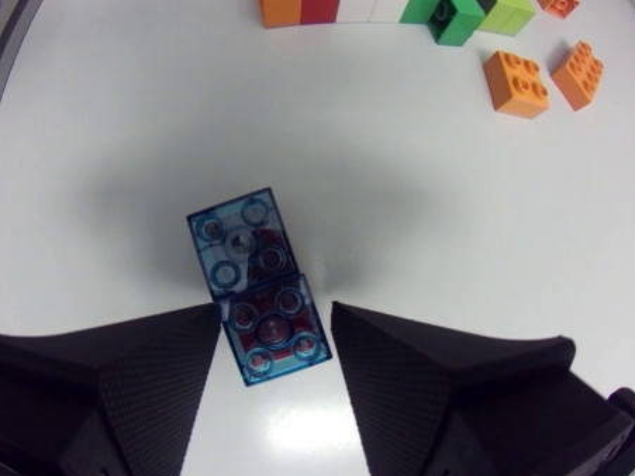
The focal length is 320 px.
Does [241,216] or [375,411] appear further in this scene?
[241,216]

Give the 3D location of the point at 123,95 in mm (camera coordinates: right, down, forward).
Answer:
(-98, -73, 130)

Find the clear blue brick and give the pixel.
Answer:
(251,257)

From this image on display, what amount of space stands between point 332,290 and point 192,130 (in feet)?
0.314

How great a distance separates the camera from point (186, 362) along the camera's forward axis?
0.094m

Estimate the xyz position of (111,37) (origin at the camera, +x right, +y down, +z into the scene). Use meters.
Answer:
(-0.117, -0.118, 0.131)

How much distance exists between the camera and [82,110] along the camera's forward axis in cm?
12.7

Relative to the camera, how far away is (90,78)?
12.8 centimetres

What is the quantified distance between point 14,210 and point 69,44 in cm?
11.0

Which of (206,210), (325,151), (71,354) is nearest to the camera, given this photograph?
(71,354)

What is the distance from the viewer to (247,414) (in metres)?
0.127

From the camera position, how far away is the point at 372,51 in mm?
146

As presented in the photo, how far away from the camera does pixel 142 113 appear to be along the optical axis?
131 mm

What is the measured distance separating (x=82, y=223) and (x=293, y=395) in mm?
128

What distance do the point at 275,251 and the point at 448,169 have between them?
9.2 centimetres

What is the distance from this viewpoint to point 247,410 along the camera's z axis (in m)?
0.127

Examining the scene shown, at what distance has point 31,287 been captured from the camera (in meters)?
0.118

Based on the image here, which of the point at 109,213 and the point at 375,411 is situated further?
the point at 109,213
